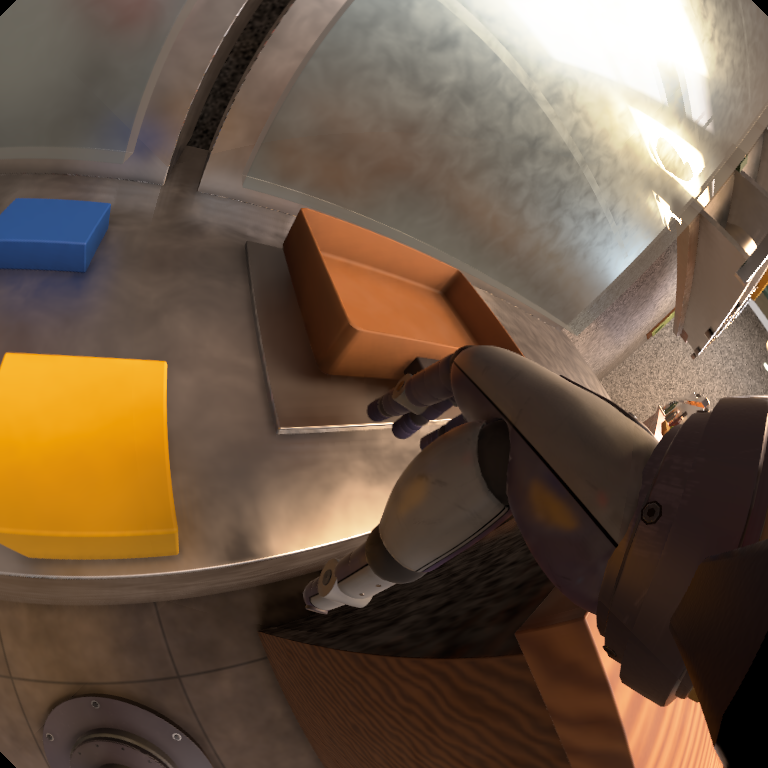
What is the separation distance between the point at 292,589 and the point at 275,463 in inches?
39.48

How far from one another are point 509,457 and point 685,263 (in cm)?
237.9

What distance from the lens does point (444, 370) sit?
0.470ft

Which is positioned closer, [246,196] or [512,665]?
[512,665]

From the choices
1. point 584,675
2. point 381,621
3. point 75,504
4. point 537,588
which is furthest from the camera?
point 381,621

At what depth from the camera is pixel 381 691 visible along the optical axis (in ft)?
0.99

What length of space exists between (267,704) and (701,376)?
8026 mm

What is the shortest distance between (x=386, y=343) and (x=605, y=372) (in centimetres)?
684.1

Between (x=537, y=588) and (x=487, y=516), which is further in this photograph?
(x=537, y=588)

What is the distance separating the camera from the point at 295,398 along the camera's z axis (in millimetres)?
226

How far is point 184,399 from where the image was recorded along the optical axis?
18.1 cm

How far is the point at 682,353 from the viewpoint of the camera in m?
4.71

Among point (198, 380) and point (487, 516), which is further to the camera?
point (198, 380)

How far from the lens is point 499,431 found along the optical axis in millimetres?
80

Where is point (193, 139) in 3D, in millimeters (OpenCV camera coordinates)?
(-580, -745, 652)

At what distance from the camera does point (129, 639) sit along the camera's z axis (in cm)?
49.9

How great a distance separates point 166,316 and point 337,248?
20.4 cm

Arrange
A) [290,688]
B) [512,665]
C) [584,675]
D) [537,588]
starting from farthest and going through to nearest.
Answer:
[290,688]
[537,588]
[512,665]
[584,675]

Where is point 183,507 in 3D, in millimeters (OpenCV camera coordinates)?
(-109, 67, 142)

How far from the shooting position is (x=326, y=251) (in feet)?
1.11

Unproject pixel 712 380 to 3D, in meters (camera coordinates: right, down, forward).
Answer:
(6.810, -0.073, 4.138)

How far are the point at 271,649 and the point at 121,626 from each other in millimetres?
468

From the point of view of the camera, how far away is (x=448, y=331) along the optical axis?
0.40 meters
